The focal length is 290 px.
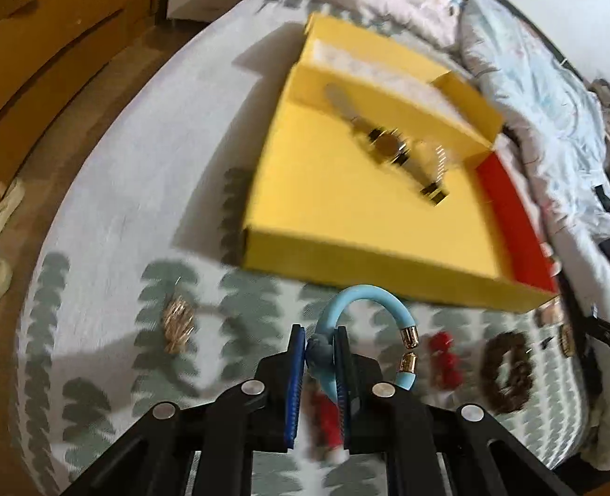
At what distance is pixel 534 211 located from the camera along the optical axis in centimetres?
41.5

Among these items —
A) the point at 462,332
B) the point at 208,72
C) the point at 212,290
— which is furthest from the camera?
the point at 208,72

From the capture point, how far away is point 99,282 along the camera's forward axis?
18.1 centimetres

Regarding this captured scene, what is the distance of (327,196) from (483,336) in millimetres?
216

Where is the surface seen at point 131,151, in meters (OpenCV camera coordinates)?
(-0.173, -0.097, 0.241)

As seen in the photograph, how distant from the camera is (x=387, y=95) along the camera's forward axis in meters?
0.326

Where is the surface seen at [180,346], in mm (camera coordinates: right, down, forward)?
(-85, 66, 176)

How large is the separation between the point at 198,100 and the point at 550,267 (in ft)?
1.486

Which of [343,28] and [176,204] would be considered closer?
[176,204]

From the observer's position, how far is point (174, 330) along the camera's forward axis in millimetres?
179

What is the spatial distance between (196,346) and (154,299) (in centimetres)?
4.6

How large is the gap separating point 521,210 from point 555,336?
0.654 ft

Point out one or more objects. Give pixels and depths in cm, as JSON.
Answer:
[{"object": "bed", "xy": [127, 181], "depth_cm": 22.4}, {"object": "tray", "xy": [328, 210], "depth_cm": 25.9}, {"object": "watch", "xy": [389, 144], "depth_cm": 30.2}]

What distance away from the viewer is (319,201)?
10.31 inches

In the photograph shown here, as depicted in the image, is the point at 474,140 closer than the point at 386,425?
No

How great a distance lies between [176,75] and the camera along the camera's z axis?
0.317 m

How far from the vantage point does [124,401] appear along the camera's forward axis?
0.466 feet

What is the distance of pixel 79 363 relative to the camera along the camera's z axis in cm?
14.6
